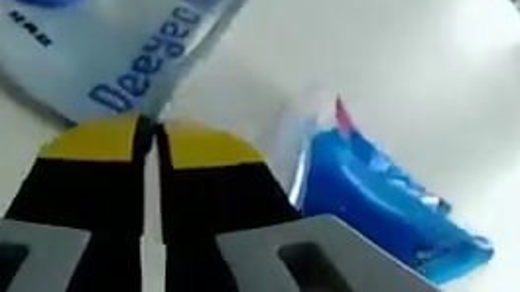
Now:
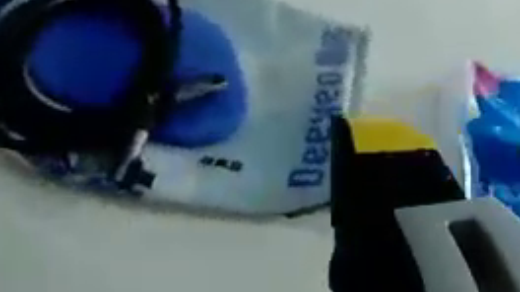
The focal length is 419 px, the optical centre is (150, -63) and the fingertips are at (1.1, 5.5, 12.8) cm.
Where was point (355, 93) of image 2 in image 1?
[205, 43]
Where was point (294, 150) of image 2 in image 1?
[113, 67]
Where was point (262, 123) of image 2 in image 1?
[94, 19]
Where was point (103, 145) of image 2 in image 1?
out of view
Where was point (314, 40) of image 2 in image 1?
out of view
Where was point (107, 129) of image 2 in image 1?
out of view
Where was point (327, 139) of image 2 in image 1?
[154, 72]
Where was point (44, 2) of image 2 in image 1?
out of view
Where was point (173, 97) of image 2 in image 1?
out of view
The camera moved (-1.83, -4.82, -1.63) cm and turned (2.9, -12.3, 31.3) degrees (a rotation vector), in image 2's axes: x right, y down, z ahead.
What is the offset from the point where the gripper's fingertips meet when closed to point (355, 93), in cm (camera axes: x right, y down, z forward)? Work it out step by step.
Match in image 1: (205, 43)
Lens distortion: too large to triangulate
Estimated depth ≈ 15.9 cm
Right of the camera ≈ 9.0 cm
Down from the camera ≈ 6.9 cm
From the fingertips = (right, down, depth) − fingertips = (9.0, 6.9, 15.9) − (1.1, 5.5, 12.8) = (7.9, 1.4, 3.1) cm
Between the fingers? no
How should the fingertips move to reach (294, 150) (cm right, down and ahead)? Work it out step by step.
Match in image 1: (113, 67)
Lens distortion: too large to triangulate
Estimated depth ≈ 15.2 cm
Right of the camera ≈ 6.1 cm
Down from the camera ≈ 9.0 cm
From the fingertips = (right, down, depth) − fingertips = (6.1, 9.0, 15.2) − (1.1, 5.5, 12.8) = (5.0, 3.5, 2.4) cm
Between the fingers? no
